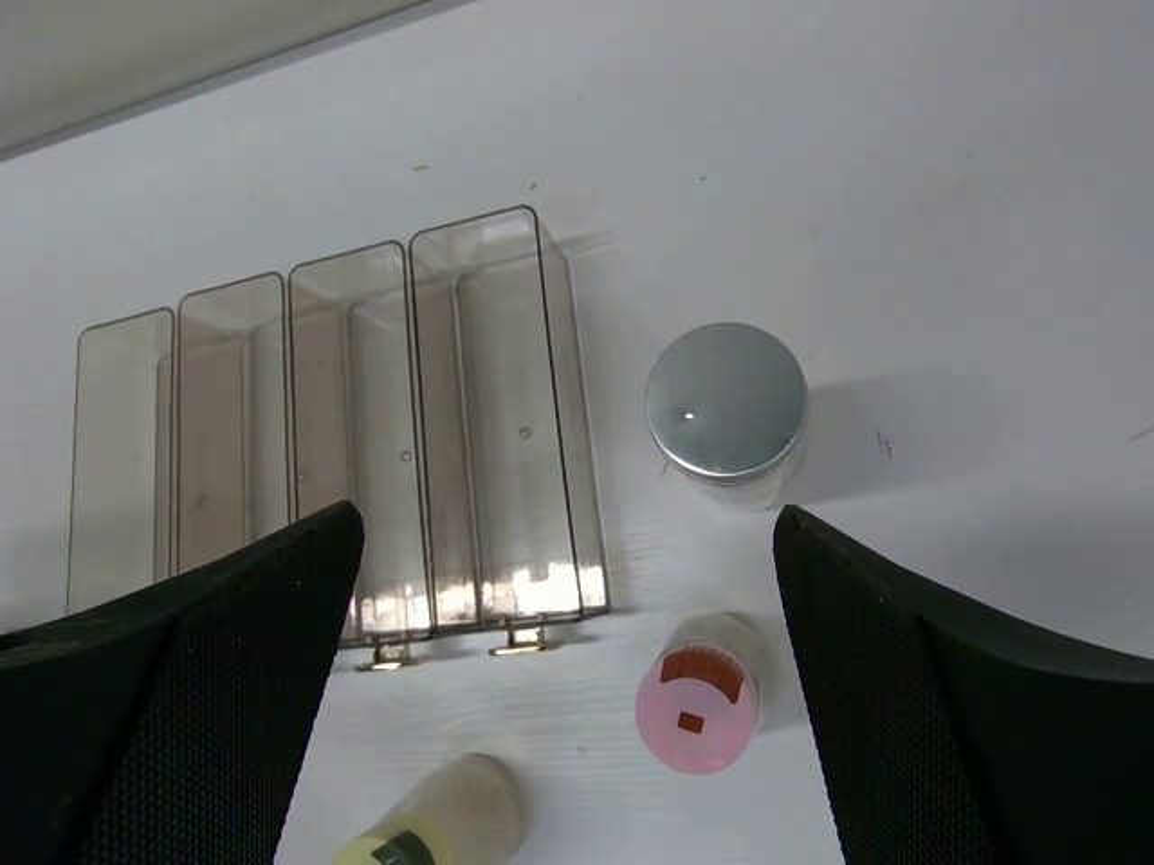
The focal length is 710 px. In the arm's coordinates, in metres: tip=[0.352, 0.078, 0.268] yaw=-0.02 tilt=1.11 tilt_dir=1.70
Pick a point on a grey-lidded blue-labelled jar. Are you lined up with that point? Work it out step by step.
Grey-lidded blue-labelled jar: pixel (723, 406)
Where the gripper would land if lowered straight down: (713, 559)
Error right in the picture ≈ 0.024 m
Error up in the picture ≈ 0.048 m
Picture right, in the arm's axes = (cos(yaw), sin(yaw)) = (cos(-0.02), sin(-0.02)) = (1.000, -0.020)
Picture up, in the arm's axes = (-sin(yaw), cos(yaw)) = (0.020, 1.000)
Move = error right * picture right + error up * picture up = 0.024 * (1.000, -0.020) + 0.048 * (0.020, 1.000) = (0.025, 0.048) m
New position = tip + move = (0.352, 0.078) + (0.025, 0.048) = (0.377, 0.126) m
Distance to move = sqrt(0.025^2 + 0.048^2) = 0.054 m
Lined up (within 0.02 m)? 0.054 >= 0.02, so no
